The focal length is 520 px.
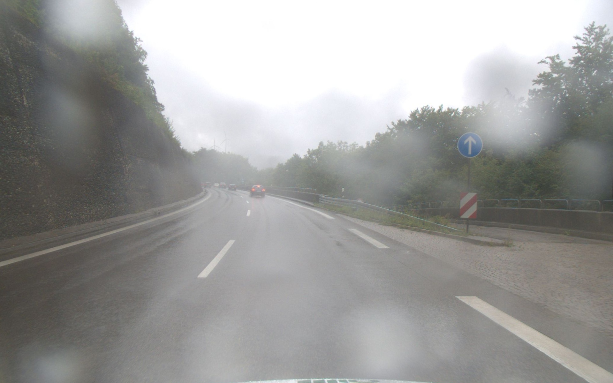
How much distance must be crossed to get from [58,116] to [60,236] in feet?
19.4

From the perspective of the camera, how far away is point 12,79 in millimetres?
15395

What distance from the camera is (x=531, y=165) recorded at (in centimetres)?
3340

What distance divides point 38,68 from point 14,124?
3858mm

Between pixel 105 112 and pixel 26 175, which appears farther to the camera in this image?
pixel 105 112

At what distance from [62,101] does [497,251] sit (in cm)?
1617

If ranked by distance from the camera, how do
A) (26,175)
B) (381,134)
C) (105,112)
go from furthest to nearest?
(381,134)
(105,112)
(26,175)

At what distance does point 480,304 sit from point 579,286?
102 inches

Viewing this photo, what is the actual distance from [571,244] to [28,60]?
1800 centimetres

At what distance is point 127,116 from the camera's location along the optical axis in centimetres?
2915

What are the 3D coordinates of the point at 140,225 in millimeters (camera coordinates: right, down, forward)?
(-6519, 1350, 19591)

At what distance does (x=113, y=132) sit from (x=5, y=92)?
34.0 ft

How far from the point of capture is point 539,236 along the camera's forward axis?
18.0m

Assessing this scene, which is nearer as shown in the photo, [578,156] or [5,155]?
[5,155]

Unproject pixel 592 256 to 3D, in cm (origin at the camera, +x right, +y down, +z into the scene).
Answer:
(650, 151, 1195)

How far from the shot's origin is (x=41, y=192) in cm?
1538

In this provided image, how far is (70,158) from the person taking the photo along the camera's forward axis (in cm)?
1840

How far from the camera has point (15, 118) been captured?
15.1m

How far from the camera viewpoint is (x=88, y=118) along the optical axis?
21.7 m

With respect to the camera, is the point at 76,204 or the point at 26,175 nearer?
the point at 26,175

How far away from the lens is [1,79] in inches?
586

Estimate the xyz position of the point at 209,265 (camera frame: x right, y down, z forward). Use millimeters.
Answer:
(-1989, 1421, 10030)

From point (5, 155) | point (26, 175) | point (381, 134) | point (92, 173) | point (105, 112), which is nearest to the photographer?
point (5, 155)
